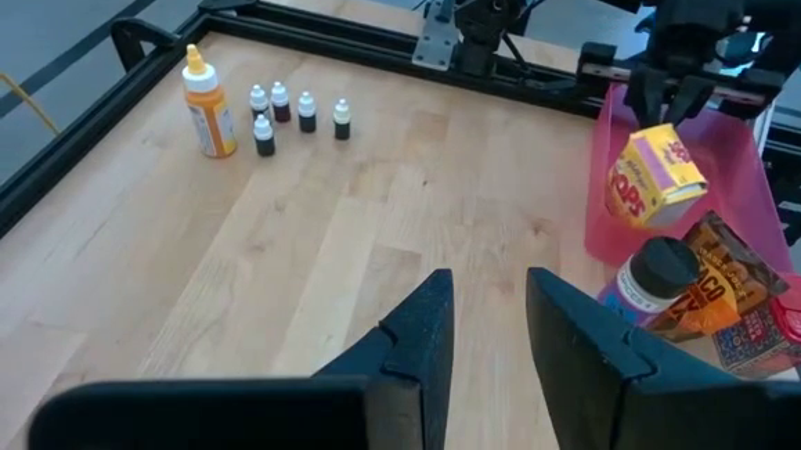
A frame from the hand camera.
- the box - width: 8.2 cm
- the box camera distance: 37.9 cm
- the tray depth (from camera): 44.0 cm
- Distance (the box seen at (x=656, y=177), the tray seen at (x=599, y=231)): 8.3 cm
